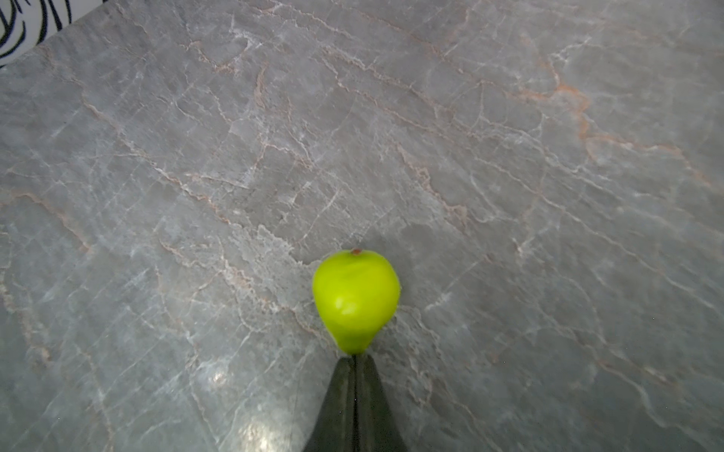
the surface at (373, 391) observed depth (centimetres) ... 7.4
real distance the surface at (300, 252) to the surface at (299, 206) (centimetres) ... 2.1
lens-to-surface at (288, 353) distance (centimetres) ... 10.3
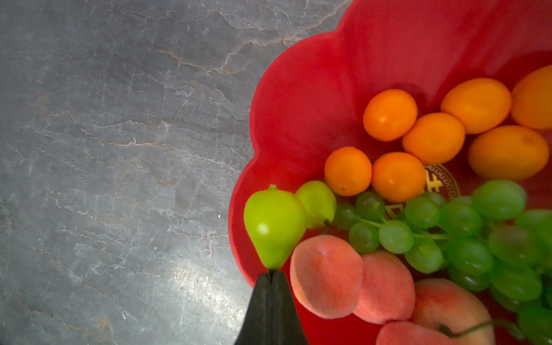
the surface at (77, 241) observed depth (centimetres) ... 21.1
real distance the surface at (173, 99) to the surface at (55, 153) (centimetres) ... 16.2
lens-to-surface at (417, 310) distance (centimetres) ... 11.3
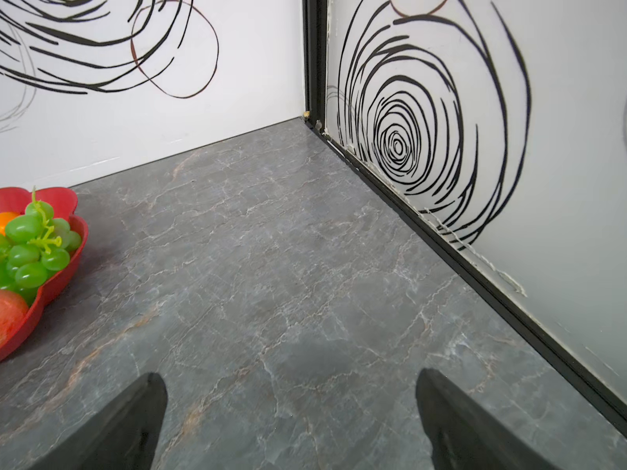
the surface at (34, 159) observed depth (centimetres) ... 36.4
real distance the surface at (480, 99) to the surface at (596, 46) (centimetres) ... 7.8
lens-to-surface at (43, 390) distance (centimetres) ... 19.3
